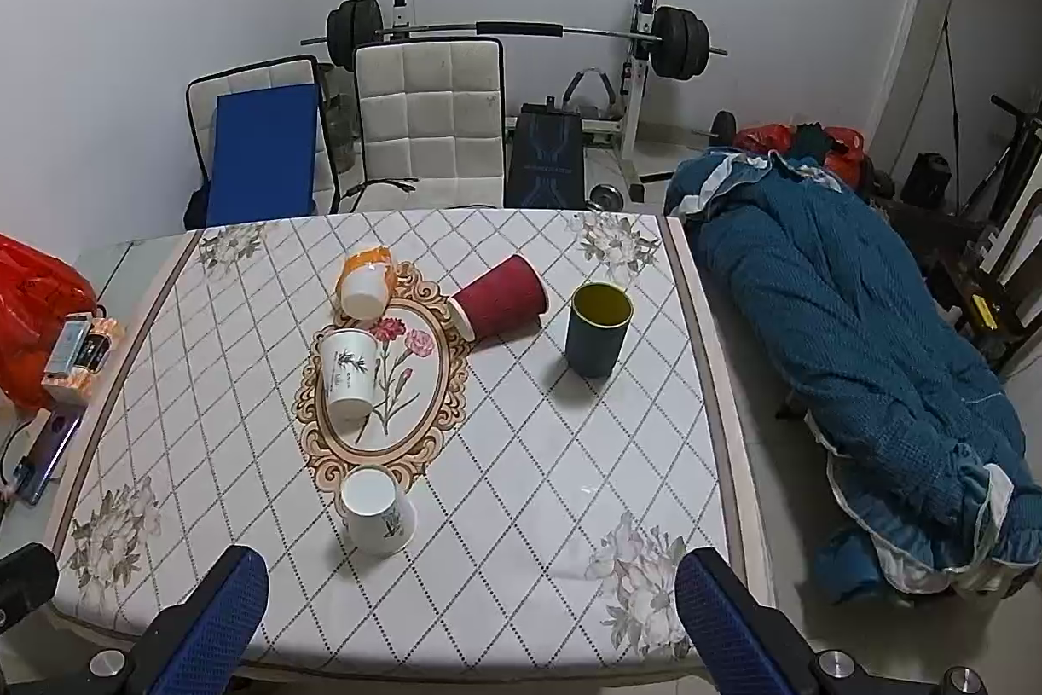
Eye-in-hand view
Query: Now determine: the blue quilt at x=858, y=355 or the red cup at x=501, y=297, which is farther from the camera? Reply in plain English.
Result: The blue quilt is farther.
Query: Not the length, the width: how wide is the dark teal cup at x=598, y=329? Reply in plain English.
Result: Best guess: 6.9 cm.
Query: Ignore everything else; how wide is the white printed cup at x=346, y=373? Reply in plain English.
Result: Close to 6.4 cm.
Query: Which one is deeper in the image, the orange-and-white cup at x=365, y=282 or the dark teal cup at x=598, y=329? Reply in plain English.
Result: I'd go with the orange-and-white cup.
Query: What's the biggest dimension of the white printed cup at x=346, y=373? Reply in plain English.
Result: Probably 11.2 cm.
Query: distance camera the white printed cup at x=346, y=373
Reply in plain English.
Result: Depth: 60.6 cm.
